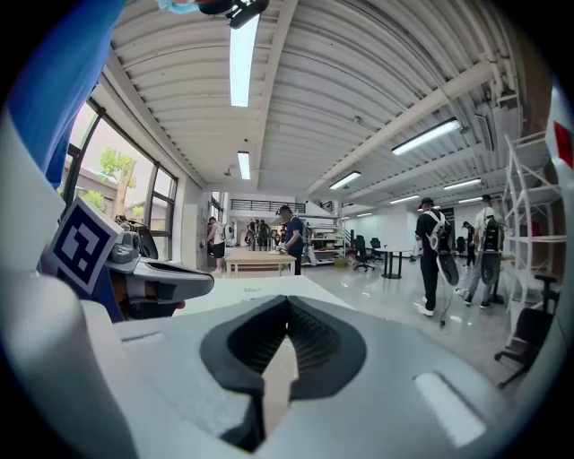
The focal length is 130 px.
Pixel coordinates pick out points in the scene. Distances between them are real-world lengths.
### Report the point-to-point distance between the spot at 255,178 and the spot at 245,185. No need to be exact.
0.9 meters

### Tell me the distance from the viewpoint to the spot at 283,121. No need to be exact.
1.8 meters

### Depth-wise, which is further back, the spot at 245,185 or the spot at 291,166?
the spot at 245,185

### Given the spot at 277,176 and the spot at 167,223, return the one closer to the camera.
the spot at 167,223

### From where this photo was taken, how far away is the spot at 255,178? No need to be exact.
3.8 meters

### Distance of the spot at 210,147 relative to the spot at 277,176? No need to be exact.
2.1 meters

